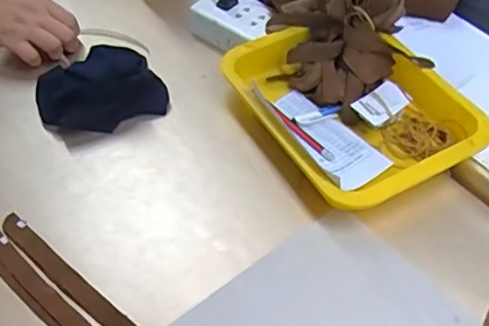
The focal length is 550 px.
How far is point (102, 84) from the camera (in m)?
0.594
